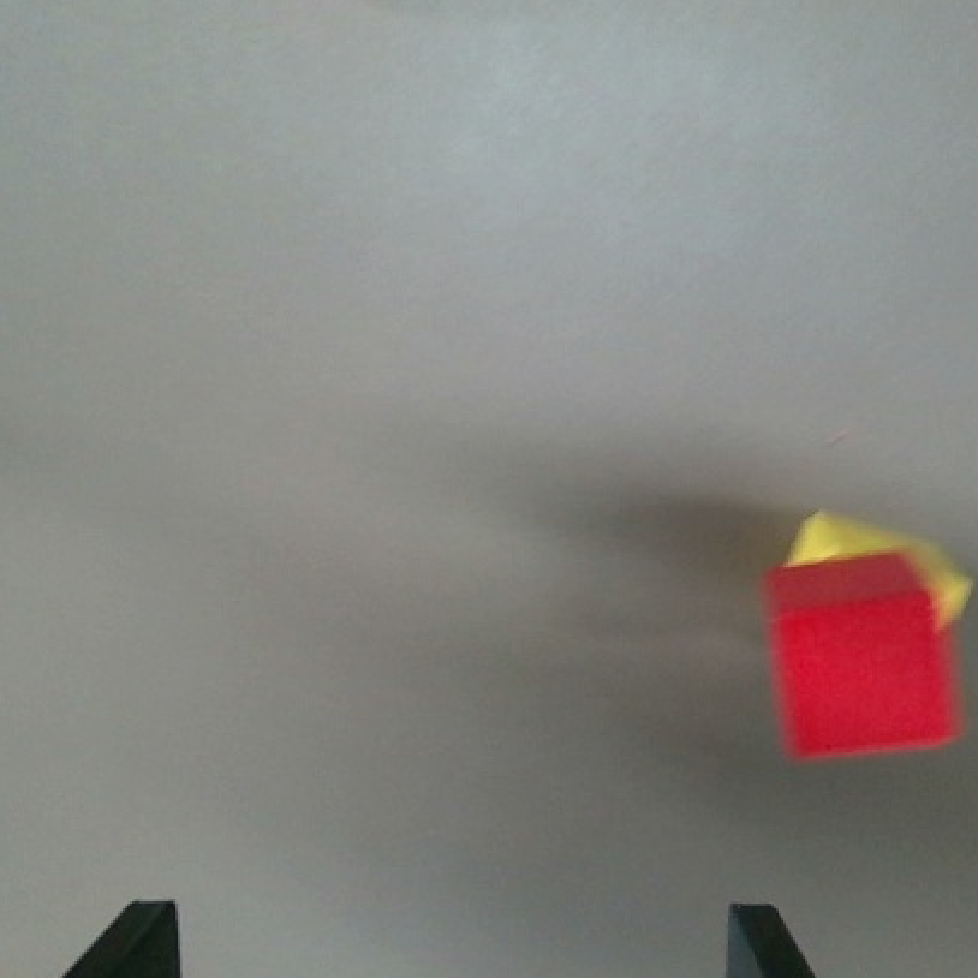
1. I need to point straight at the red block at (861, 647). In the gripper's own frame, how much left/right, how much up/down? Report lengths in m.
0.115 m to the right / 0.029 m up.
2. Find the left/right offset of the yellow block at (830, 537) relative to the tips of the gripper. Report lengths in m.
0.129 m to the right.
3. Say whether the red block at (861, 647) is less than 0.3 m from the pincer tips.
Yep.
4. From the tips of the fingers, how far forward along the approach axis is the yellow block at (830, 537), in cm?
Approximately 19.2 cm.
